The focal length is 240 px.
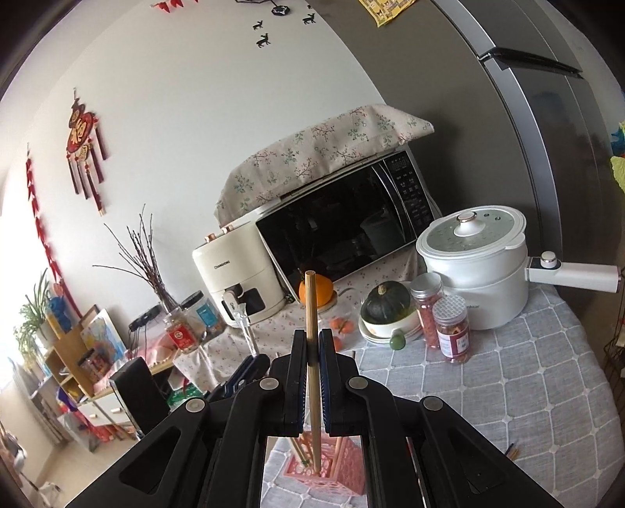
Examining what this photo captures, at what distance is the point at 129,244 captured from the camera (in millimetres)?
859

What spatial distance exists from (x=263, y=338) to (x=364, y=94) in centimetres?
99.0

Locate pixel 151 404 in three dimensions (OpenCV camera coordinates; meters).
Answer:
(-0.102, 0.081, 0.109)

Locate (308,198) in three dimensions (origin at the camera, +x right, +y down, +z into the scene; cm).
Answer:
(-1.6, -18.6, 56.6)

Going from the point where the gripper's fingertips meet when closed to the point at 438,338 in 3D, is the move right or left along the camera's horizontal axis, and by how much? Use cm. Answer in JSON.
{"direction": "right", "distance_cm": 21.0}

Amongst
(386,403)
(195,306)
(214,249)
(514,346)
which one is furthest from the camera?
(195,306)

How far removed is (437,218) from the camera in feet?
2.032

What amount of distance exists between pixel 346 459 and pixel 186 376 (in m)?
0.732

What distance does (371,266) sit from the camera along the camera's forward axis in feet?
2.220

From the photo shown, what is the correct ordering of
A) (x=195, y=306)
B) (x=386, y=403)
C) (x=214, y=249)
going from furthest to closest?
(x=195, y=306)
(x=214, y=249)
(x=386, y=403)

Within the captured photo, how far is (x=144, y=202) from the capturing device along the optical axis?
2.681 ft

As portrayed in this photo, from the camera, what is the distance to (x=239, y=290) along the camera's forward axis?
677mm

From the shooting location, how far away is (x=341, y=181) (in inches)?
21.96

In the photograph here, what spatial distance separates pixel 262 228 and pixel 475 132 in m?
0.616

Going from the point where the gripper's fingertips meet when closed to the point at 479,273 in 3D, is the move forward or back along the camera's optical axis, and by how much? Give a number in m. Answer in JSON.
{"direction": "forward", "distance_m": 0.188}

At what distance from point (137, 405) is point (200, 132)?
99.6 centimetres

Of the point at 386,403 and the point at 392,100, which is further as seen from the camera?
the point at 392,100

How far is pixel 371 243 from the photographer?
0.622m

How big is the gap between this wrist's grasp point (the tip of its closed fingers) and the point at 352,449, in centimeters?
23.2

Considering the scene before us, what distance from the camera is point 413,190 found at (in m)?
0.571

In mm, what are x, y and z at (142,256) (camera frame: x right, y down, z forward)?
(-713, -79, 812)

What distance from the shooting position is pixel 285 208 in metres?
0.570

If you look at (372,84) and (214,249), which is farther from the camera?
(372,84)

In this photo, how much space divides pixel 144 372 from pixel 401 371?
0.421m

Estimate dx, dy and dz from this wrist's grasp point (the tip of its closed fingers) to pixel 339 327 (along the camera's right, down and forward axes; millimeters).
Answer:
(63, 97, 471)

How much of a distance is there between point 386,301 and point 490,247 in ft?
0.782

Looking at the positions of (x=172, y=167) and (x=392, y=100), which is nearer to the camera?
(x=392, y=100)
